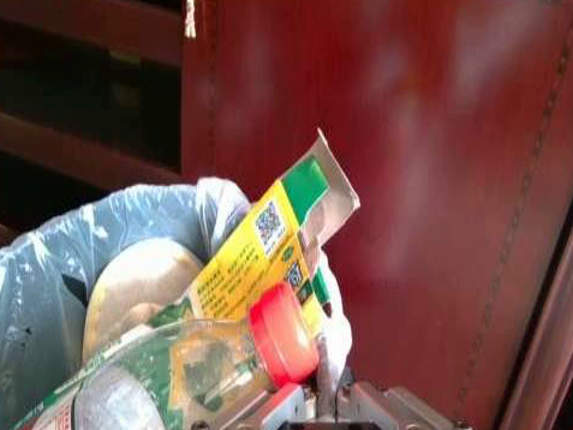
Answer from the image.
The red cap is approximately 0.020 metres in width.
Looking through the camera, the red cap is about 0.154 metres away.
